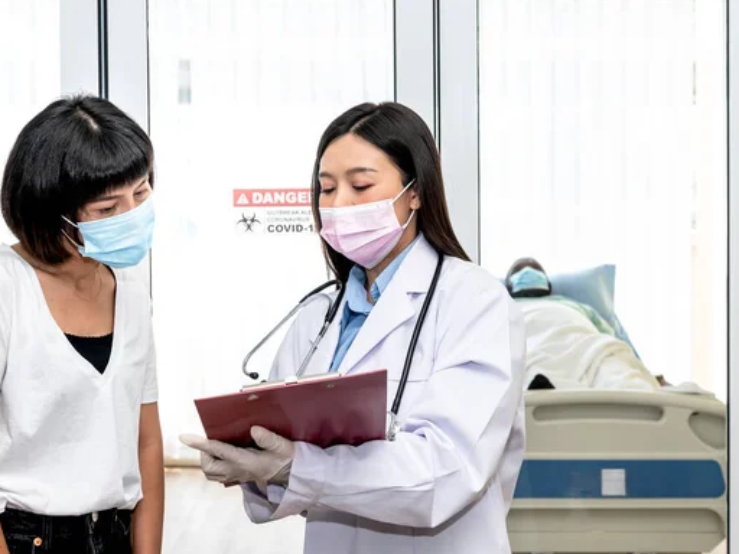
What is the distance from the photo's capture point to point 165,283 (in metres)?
2.34

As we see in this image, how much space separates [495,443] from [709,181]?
151 centimetres

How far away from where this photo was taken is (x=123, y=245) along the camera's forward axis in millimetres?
1314

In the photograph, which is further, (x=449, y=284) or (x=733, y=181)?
(x=733, y=181)

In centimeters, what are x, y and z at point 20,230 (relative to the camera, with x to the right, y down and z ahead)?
(-51, -7, 126)

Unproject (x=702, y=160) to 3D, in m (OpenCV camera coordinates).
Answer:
(0.93, -0.32, 2.43)

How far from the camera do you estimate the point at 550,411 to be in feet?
7.88

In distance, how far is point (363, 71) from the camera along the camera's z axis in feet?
7.72

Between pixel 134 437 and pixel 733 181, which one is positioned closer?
pixel 134 437

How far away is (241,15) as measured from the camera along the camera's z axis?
2341 millimetres

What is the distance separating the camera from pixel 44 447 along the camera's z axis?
1.22 meters

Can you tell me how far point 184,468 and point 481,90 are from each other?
1.31m

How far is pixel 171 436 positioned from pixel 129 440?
994 millimetres

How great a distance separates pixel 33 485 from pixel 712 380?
6.26 ft

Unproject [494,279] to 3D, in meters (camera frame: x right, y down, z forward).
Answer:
(0.20, 0.00, 1.39)

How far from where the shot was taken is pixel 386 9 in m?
2.35

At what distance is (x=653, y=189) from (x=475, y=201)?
0.51 m

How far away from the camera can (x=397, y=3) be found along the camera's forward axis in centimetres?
232

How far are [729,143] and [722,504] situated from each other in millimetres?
1007

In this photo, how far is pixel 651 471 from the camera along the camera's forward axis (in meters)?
2.41
